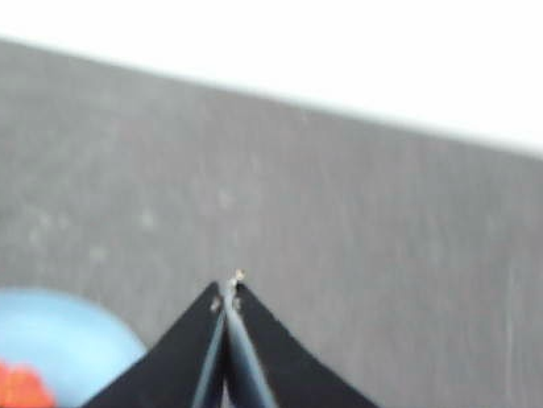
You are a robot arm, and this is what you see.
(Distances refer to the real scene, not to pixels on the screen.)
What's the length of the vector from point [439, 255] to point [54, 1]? 23.8 inches
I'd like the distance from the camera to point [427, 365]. 18.0 inches
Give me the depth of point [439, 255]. 22.6 inches
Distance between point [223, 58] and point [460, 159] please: 13.1 inches
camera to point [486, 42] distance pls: 28.8 inches
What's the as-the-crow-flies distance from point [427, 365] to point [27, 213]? 14.1 inches
